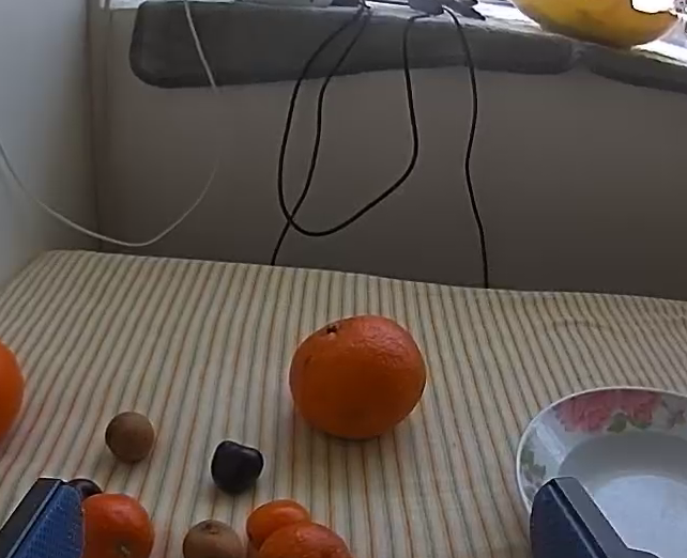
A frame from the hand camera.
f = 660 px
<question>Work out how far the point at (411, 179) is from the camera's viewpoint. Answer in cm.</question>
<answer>61.4</answer>
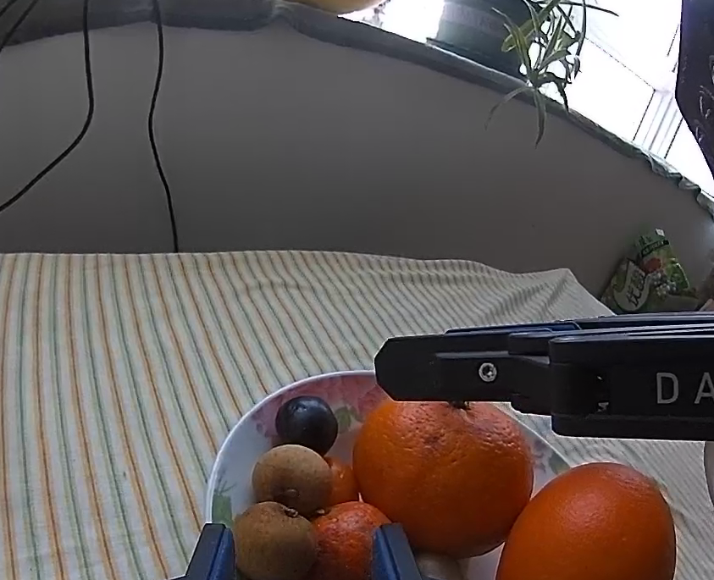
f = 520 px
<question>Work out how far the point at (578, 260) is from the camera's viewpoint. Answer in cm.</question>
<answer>80.1</answer>
